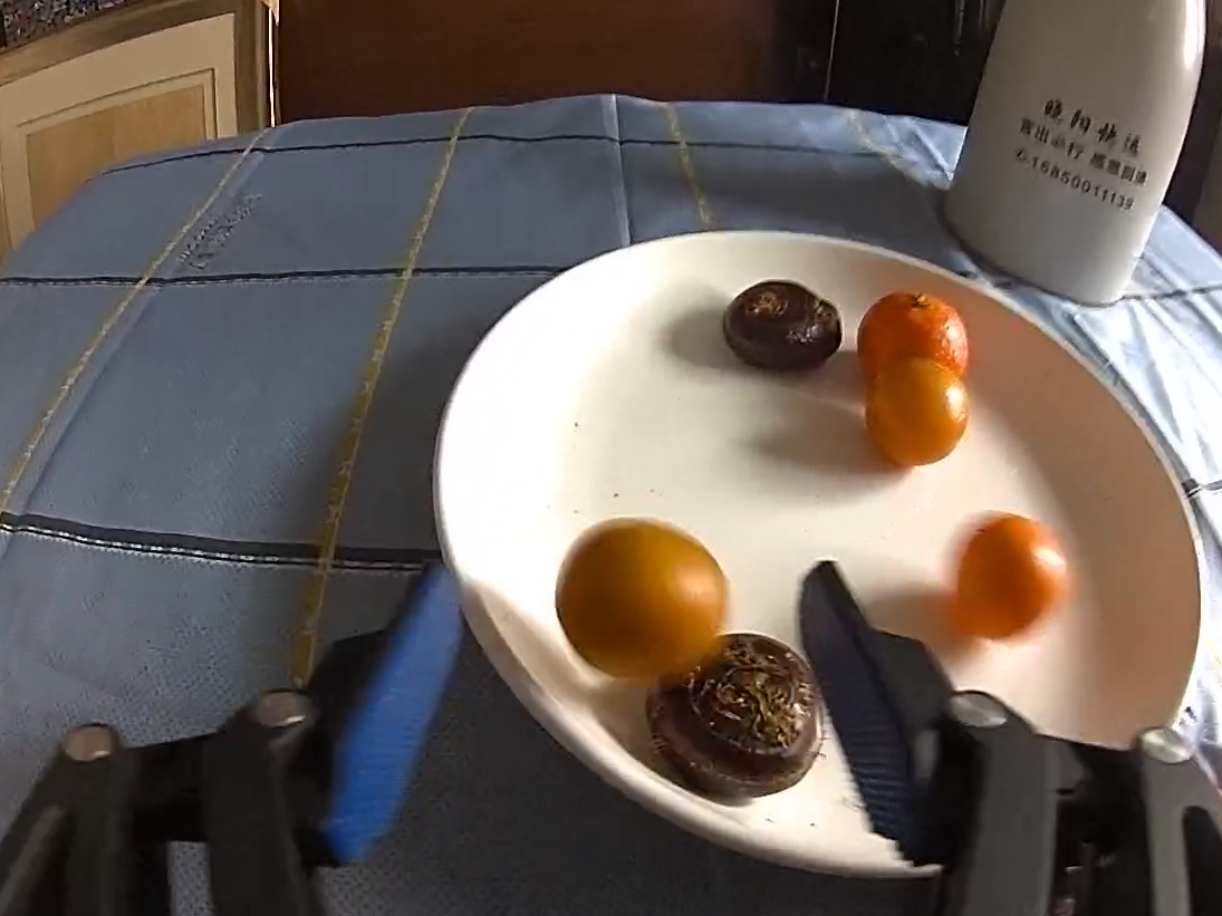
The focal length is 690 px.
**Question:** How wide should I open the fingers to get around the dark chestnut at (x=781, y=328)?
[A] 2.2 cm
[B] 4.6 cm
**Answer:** [B]

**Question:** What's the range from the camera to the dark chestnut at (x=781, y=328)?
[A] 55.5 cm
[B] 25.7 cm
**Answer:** [B]

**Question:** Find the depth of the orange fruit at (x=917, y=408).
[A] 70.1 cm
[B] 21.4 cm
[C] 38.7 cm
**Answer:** [B]

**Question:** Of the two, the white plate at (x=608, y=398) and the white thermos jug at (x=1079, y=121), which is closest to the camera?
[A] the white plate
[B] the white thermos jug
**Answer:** [A]

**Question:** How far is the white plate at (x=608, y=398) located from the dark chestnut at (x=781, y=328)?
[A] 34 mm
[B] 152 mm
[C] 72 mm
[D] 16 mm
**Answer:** [C]

